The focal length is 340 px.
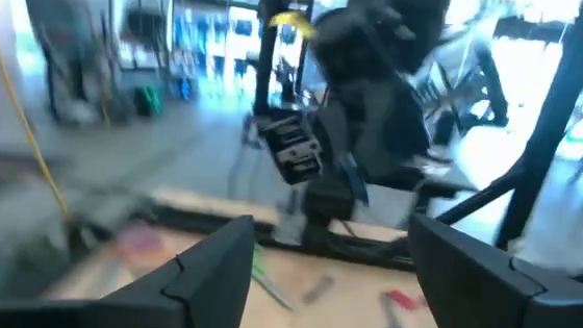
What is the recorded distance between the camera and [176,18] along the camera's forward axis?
4863 millimetres

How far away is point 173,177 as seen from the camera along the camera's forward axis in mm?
3025

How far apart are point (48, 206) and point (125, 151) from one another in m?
1.255

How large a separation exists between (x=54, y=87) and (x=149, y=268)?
4.148m

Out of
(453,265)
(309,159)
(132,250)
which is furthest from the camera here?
(132,250)

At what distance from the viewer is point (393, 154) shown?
0.739 feet

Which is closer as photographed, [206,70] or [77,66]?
[77,66]

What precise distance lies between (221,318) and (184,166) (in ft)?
11.124

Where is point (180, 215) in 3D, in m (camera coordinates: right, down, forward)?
(-0.231, 0.107, 0.708)

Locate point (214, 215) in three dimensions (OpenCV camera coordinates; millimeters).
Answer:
(-164, 110, 729)

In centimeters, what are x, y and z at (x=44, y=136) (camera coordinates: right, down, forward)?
(-251.5, -27.3, 348.8)

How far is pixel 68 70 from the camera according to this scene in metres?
3.863

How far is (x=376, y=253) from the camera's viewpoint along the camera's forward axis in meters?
0.655

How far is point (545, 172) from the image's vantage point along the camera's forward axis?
56.1 centimetres

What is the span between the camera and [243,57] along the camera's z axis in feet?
16.673

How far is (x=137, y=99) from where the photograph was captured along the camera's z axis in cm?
458.8

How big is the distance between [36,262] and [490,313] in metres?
0.633

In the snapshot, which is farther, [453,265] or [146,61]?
[146,61]

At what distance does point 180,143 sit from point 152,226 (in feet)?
11.374

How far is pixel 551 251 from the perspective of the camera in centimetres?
255.8

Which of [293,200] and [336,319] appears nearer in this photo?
[336,319]

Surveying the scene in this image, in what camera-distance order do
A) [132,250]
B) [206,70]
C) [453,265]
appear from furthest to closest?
[206,70] > [132,250] > [453,265]

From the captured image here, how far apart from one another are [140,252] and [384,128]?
505 mm
